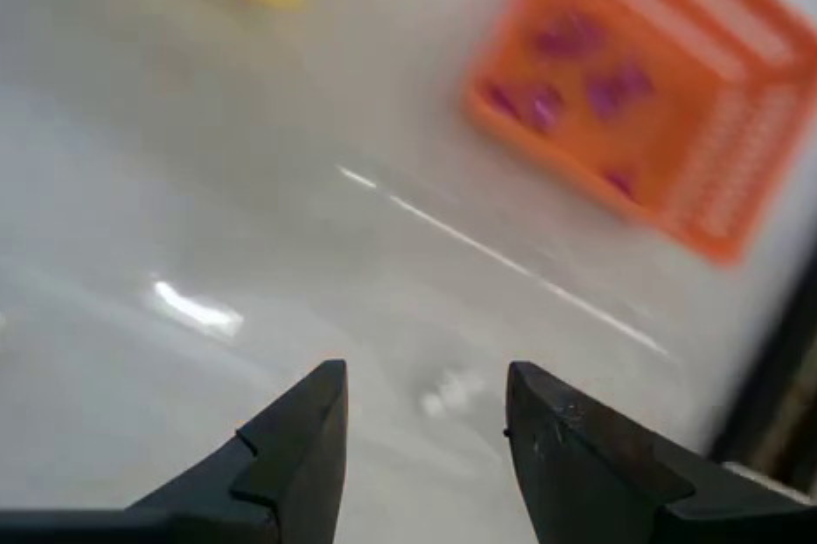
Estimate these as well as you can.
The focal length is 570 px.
From the fingertips, how far forward (along the gripper axis) is the orange basket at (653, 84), in cm? Just the number.
22.1
Test item: indicate whether the orange basket is located left or right of the gripper.
right
For the gripper to line up with the orange basket, what vertical move in the end effector's frame is needed, in cm? Just the number. Use signs: + is down.
-5.7
